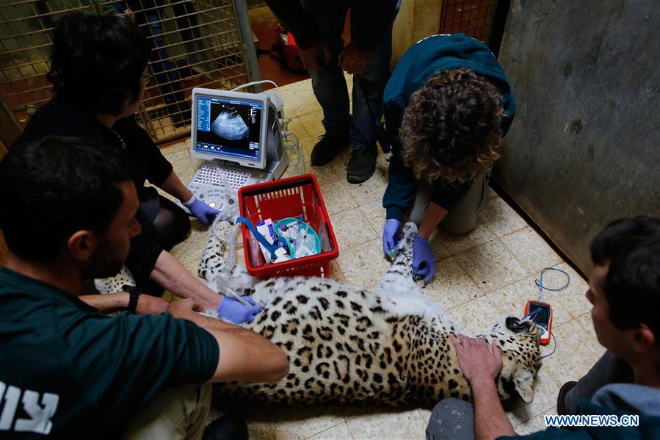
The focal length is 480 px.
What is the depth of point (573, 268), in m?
1.64
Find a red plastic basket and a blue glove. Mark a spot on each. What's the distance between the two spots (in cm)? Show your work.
Red plastic basket: at (280, 208), depth ≈ 172.9 cm
Blue glove: at (238, 310), depth ≈ 138.2 cm
Offset across the image ≈ 31.1 cm
Depth offset = 172.9 − 138.2 = 34.7 cm
Distance = √(offset across the image² + depth offset²) = √(31.1² + 34.7²) = 46.6 cm
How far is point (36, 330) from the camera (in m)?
0.82
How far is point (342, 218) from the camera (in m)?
1.85
